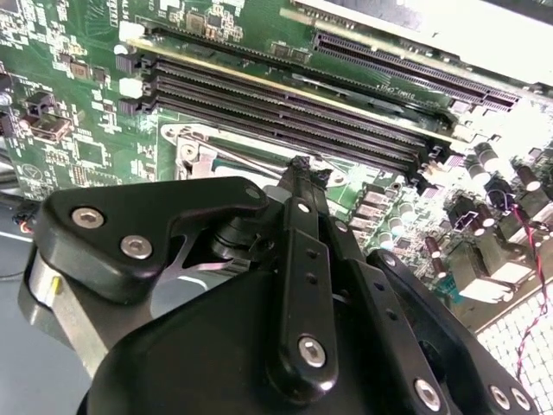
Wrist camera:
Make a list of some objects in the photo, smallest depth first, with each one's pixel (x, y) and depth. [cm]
- black expansion slot: [457, 87], 14.2 cm
- black expansion slot: [251, 55], 14.5 cm
- black RAM slot: [227, 82], 15.4 cm
- cylindrical capacitor: [489, 159], 16.4 cm
- black RAM slot: [330, 129], 16.5 cm
- green computer motherboard: [96, 92], 17.0 cm
- cylindrical capacitor: [525, 174], 17.0 cm
- cylindrical capacitor: [477, 173], 17.1 cm
- black RAM slot: [280, 134], 17.2 cm
- red and black wire: [543, 308], 17.7 cm
- cylindrical capacitor: [485, 215], 18.5 cm
- cylindrical capacitor: [476, 226], 19.0 cm
- cylindrical capacitor: [406, 210], 19.2 cm
- cylindrical capacitor: [396, 226], 20.0 cm
- cylindrical capacitor: [432, 245], 20.9 cm
- cylindrical capacitor: [385, 239], 20.9 cm
- cylindrical capacitor: [440, 270], 21.9 cm

